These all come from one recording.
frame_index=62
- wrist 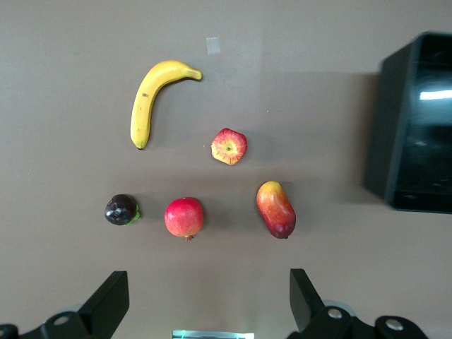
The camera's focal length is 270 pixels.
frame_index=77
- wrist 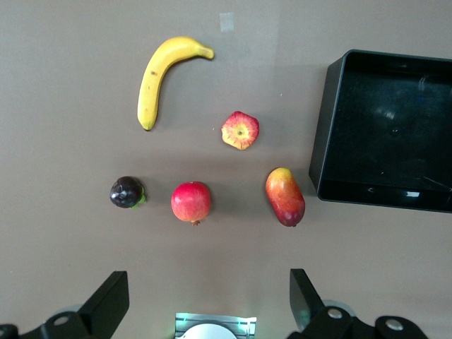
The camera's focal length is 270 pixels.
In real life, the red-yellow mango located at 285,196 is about 11.3 centimetres long.
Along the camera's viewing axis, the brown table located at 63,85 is 51.8 centimetres out.
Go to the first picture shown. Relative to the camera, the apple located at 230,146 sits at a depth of 49.6 centimetres.
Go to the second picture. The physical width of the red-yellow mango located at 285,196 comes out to 6.2 centimetres.
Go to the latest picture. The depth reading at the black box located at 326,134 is 45.6 centimetres.
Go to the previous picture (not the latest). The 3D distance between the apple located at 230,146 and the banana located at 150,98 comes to 17.3 centimetres.
